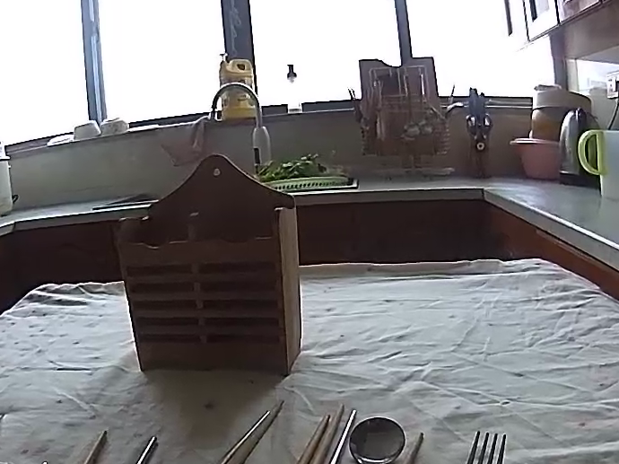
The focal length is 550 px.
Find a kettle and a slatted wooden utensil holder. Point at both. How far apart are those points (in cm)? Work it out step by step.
Kettle: pixel (565, 152), depth ≈ 138.7 cm
Slatted wooden utensil holder: pixel (211, 261), depth ≈ 45.6 cm
Difference in the image plane ≈ 102.9 cm
Depth difference = 138.7 − 45.6 = 93.1 cm
Distance = √(difference in the image plane² + depth difference²) = √(102.9² + 93.1²) = 138.8 cm
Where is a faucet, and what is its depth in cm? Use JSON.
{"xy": [261, 135], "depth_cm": 186.3}
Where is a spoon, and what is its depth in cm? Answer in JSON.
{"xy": [376, 443], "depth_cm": 32.8}
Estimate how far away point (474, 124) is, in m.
1.65
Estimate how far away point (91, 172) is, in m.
2.16
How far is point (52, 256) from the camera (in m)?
1.66
